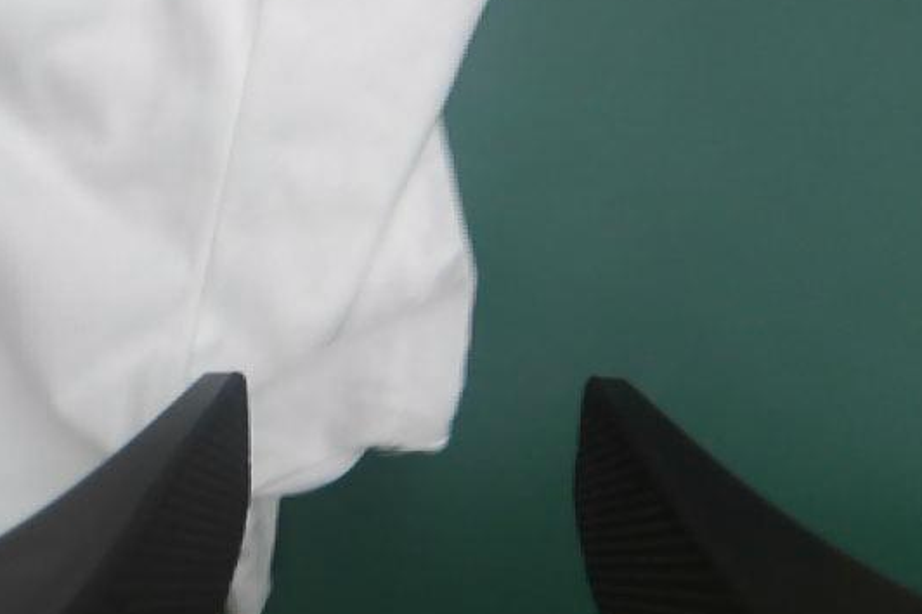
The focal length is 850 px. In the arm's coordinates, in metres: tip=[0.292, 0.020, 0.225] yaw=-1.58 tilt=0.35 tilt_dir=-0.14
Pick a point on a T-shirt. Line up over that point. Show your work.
T-shirt: pixel (149, 130)
Where the gripper would land: (385, 307)
Error right in the picture ≈ -0.072 m
Error up in the picture ≈ 0.052 m
Picture right, in the arm's axes = (cos(yaw), sin(yaw)) = (cos(-1.58), sin(-1.58)) = (-0.009, -1.000)
Picture up, in the arm's axes = (-sin(yaw), cos(yaw)) = (1.000, -0.009)
Move = error right × picture right + error up × picture up = -0.072 × (-0.009, -1.000) + 0.052 × (1.000, -0.009) = (0.053, 0.072) m
Target = tip + move = (0.292, 0.020) + (0.053, 0.072) = (0.345, 0.092) m
Length of the move = √(0.053² + 0.072²) = 0.089 m
Lined up already (within 0.02 m)? 0.089 ≥ 0.02, so no
